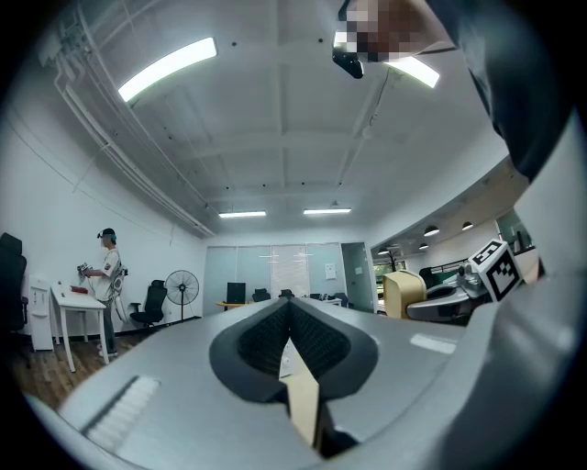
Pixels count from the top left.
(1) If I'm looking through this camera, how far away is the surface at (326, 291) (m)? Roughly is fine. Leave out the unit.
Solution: 4.0
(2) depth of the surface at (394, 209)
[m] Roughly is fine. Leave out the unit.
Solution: 3.3
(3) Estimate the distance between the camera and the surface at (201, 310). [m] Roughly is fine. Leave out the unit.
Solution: 3.7
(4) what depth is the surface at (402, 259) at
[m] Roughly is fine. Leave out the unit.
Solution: 4.2
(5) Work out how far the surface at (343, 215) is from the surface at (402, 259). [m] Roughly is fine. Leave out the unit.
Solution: 2.8
